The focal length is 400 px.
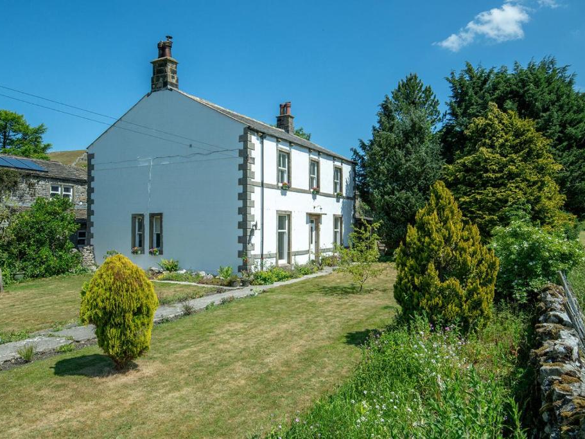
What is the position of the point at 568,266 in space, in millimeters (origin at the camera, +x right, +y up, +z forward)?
(6555, -1114, 9774)

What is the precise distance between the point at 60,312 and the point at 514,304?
1219 cm

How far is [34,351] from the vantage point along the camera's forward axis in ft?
26.1

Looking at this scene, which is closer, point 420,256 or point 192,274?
point 420,256

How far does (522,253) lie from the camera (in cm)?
1000

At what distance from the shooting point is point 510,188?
20.3m

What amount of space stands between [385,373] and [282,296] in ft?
27.0

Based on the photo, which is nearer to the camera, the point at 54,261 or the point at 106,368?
the point at 106,368

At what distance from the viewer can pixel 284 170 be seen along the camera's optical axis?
20.1m

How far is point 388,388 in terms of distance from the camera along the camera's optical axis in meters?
5.39

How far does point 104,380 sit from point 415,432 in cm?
519

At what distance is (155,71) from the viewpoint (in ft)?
64.2

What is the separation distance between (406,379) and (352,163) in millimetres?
22602

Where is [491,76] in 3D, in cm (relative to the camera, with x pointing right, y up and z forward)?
(1298, 931, 2672)

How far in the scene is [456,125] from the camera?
26893 mm

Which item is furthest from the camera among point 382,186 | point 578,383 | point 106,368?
point 382,186

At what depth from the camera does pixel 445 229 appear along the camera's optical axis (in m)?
8.25

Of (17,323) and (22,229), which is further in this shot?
(22,229)

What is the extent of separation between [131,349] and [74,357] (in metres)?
1.92

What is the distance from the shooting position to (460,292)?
773 centimetres

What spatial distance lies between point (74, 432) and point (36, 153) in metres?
59.0

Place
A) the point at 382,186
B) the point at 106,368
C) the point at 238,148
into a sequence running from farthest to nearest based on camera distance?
the point at 382,186 > the point at 238,148 > the point at 106,368

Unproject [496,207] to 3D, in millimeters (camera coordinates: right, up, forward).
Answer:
(10214, 579, 20562)
